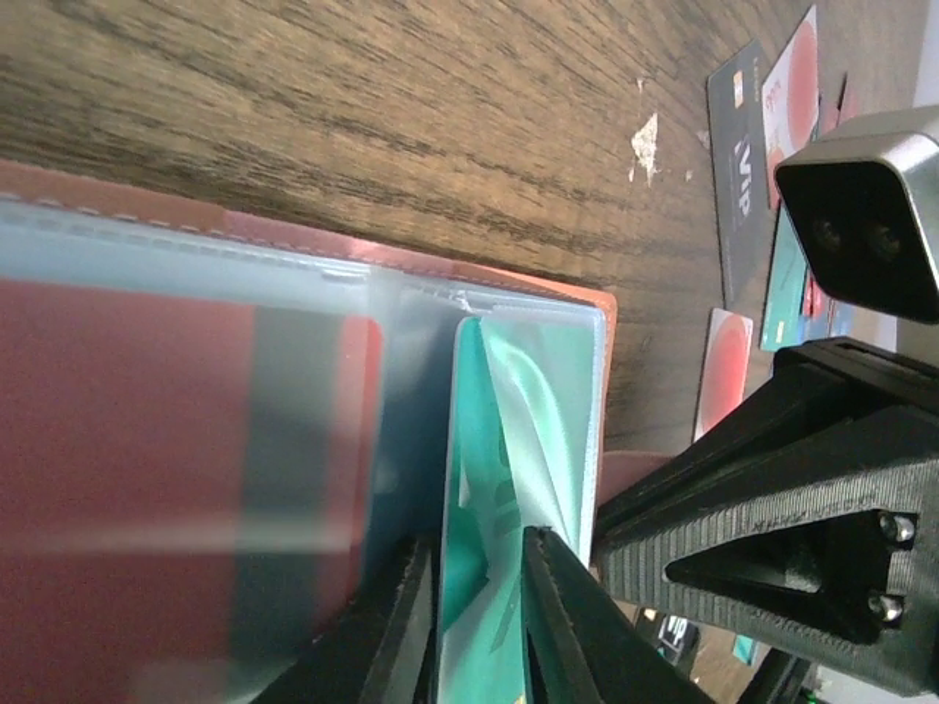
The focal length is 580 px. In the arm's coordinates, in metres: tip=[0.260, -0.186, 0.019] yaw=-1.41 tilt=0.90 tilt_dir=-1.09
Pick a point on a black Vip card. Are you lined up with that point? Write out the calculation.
Black Vip card: at (735, 106)
Spot straight below the gripper: (462, 559)
Offset right in the image: about 0.154 m
Offset up in the image: about 0.100 m
Image right, in the arm's axes = (cos(yaw), sin(yaw)) = (cos(-1.41), sin(-1.41)) = (0.160, -0.987)
Image up, in the arm's axes = (-sin(yaw), cos(yaw)) = (0.987, 0.160)
Move = offset right * image right + offset up * image up = 0.154 * (0.160, -0.987) + 0.100 * (0.987, 0.160) = (0.123, -0.136) m
New position = tip + move = (0.260, -0.186) + (0.123, -0.136) = (0.383, -0.322) m
Length of the move = sqrt(0.123^2 + (-0.136)^2) = 0.183 m
Lined up (within 0.02 m)? 0.183 >= 0.02, so no
